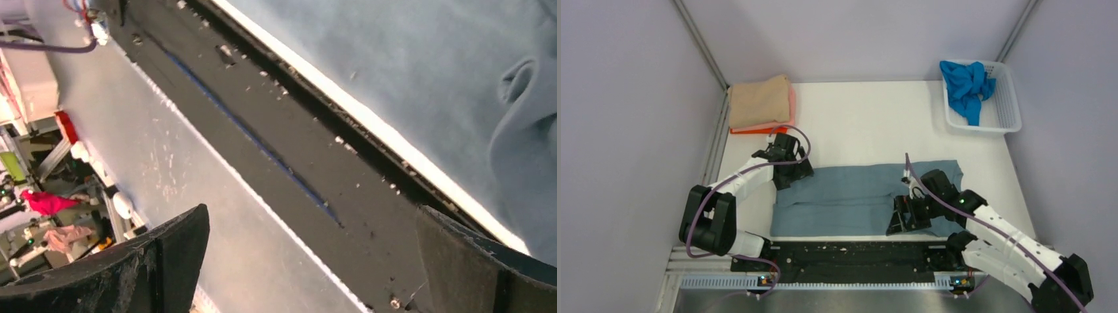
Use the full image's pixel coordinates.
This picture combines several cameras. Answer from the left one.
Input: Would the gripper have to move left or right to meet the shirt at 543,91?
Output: right
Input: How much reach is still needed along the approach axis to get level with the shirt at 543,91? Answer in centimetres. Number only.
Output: 2.4
